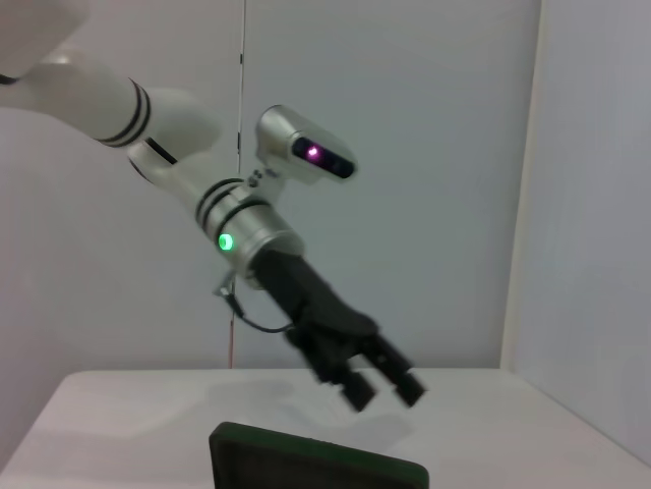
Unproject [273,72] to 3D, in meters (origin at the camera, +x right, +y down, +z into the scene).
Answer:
(-0.071, -0.207, 0.738)

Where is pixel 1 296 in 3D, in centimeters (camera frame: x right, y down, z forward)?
(-39.7, 6.1, 74.7)

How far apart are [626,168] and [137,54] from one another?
0.543 metres

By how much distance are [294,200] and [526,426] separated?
0.374 meters

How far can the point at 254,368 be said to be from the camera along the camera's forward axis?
2.660 feet

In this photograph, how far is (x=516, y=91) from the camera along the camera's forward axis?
31.28 inches

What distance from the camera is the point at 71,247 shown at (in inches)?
29.40

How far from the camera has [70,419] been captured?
25.48 inches

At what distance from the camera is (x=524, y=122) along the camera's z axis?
80.0 centimetres

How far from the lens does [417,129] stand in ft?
2.565

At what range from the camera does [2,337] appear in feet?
2.484

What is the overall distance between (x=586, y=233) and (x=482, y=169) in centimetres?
17.8

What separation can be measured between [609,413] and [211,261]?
48.3 cm

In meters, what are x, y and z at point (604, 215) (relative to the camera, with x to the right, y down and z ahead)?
(0.284, -0.032, 0.648)

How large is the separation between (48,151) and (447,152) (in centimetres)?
48.3

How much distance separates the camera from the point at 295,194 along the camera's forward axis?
0.769m

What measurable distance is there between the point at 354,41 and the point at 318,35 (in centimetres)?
4.4

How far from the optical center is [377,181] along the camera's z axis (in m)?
0.785
